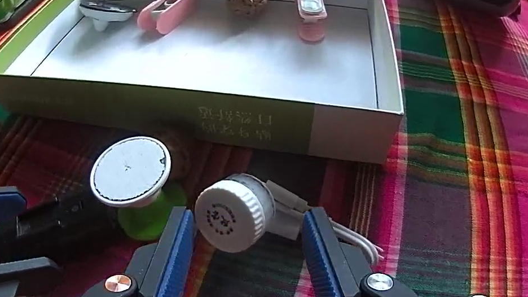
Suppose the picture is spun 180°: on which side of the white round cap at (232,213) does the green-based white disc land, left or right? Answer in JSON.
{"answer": "right"}
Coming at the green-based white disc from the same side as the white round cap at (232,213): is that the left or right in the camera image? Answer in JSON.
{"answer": "right"}
